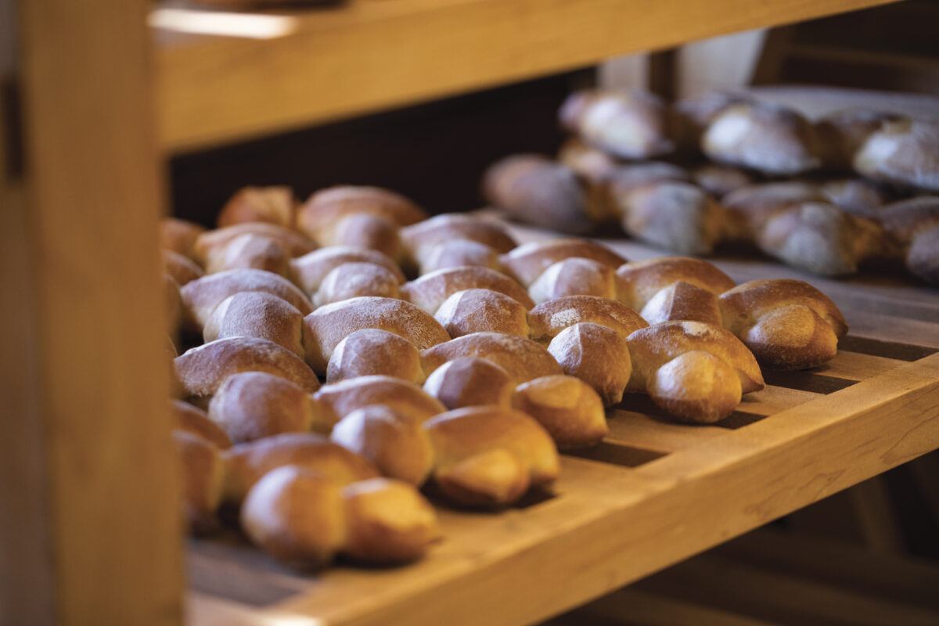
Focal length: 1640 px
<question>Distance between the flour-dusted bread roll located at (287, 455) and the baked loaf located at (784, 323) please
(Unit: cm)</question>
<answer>50.0 centimeters</answer>
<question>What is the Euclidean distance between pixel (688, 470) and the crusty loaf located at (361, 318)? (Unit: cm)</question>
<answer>30.3 centimeters</answer>
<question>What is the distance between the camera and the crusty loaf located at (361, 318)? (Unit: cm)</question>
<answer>132.9 centimeters</answer>
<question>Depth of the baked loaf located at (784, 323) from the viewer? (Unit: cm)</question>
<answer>139.6 centimeters</answer>
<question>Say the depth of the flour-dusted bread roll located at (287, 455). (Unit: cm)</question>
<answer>109.4 centimeters</answer>
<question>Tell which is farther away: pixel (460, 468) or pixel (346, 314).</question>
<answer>Pixel (346, 314)</answer>
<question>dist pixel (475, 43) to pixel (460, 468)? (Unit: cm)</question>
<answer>29.6 centimeters</answer>
